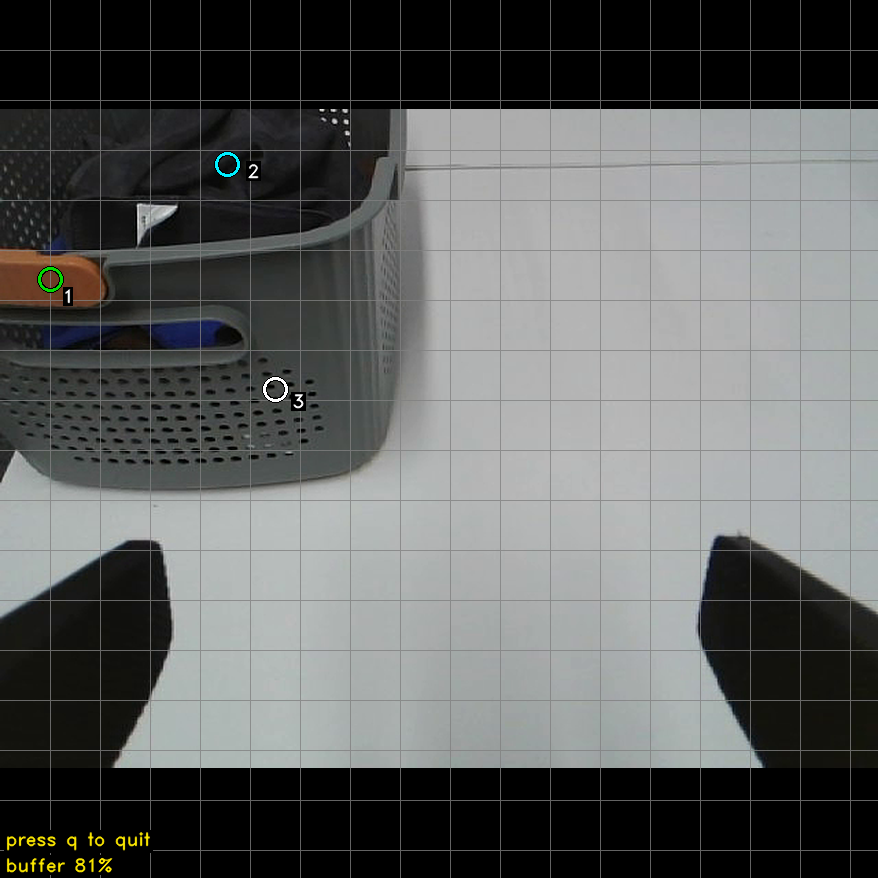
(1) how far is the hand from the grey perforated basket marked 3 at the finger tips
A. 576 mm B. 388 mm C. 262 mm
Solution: C
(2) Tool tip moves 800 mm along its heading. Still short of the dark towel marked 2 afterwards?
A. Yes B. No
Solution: B
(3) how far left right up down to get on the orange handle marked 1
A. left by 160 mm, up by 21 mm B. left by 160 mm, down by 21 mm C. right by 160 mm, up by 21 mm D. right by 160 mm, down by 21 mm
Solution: A
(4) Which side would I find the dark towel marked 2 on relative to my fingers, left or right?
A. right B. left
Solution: B
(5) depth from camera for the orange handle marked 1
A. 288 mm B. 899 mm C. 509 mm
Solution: A
